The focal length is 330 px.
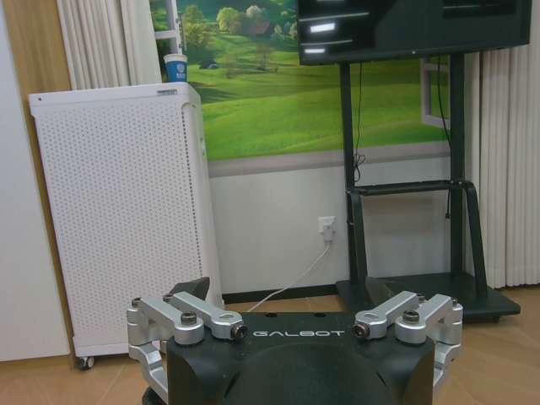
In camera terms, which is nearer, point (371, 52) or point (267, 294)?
point (371, 52)

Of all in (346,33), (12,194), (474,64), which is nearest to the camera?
(12,194)

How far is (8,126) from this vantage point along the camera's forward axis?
3.758 ft

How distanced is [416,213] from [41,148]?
1.700 metres

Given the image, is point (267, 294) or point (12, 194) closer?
point (12, 194)

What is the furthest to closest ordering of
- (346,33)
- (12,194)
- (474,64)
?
(474,64) > (346,33) > (12,194)

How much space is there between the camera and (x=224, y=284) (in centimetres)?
178.5

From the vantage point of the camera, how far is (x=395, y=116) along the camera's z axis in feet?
5.463

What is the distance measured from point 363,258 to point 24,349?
1419 millimetres

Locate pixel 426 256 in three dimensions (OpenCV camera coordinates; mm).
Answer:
(837, 265, 1791)

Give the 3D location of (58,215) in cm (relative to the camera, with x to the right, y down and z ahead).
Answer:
(-78.1, 3.1, 121.0)

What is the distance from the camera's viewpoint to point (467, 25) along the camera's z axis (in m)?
1.365

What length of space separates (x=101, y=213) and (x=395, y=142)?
4.539 feet

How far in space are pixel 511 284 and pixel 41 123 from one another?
2.188m

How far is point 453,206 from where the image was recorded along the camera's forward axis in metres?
1.614

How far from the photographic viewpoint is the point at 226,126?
1648 mm

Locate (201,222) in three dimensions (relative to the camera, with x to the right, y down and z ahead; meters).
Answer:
(-0.262, 0.057, 1.242)

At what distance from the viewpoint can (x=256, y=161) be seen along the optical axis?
5.516ft

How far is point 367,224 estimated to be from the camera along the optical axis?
174.7cm

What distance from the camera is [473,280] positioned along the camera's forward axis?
1.622 metres

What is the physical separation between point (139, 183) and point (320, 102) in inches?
37.30

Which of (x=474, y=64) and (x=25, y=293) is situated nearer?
(x=25, y=293)

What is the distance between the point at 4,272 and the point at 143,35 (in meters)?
1.122
